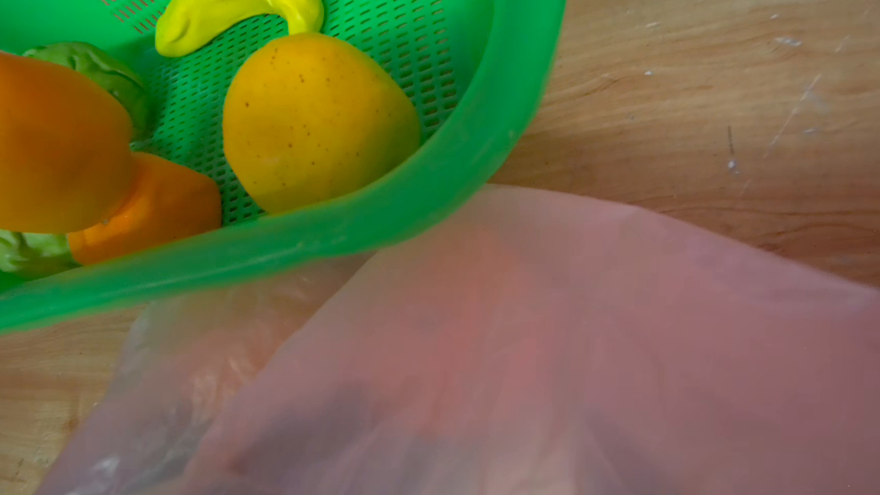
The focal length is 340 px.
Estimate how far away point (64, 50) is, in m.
0.227
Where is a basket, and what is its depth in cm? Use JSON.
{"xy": [448, 1], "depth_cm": 19.8}
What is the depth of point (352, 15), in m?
0.223
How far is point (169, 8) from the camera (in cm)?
25.0
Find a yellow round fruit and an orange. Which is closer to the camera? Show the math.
Yellow round fruit: at (318, 121), depth ≈ 11.9 cm
Orange: at (45, 127), depth ≈ 14.1 cm
Depths: 11.9 < 14.1
Answer: yellow round fruit
